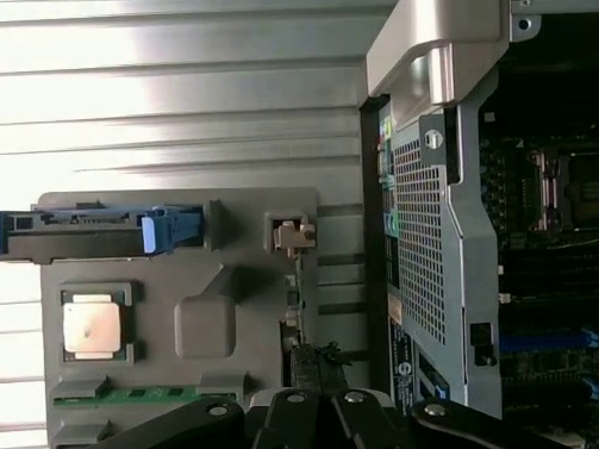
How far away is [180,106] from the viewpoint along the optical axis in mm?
373

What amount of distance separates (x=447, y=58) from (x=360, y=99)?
152mm

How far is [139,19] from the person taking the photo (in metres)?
0.369

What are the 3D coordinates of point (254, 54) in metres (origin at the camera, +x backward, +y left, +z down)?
(-0.372, 0.036, -0.136)

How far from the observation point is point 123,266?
369 mm

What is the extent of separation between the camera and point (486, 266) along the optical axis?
21.3 centimetres

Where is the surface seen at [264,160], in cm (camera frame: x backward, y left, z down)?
(-37.7, 2.8, -5.2)

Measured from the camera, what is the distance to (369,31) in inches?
14.70

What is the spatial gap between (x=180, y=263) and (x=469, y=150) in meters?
0.238

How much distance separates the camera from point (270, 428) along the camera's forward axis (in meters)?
0.093

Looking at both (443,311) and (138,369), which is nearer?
(443,311)

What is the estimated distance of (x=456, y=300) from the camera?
8.70 inches

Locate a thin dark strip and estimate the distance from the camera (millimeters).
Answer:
(300, 317), 298 millimeters

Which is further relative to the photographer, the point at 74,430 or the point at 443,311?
the point at 74,430

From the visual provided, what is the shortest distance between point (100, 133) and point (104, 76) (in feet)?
0.150

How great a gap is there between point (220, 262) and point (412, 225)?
15.9 centimetres

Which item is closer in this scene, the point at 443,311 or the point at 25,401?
the point at 443,311

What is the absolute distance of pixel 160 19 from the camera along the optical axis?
0.369 metres
